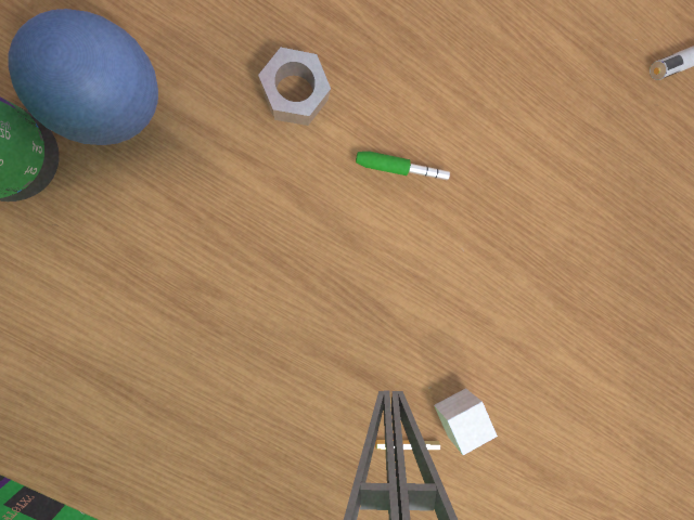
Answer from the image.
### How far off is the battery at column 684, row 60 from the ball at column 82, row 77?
39.3 cm

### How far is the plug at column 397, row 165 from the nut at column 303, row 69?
8.5 cm

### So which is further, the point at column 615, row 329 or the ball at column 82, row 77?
The point at column 615, row 329

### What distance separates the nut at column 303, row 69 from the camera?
26.0 cm

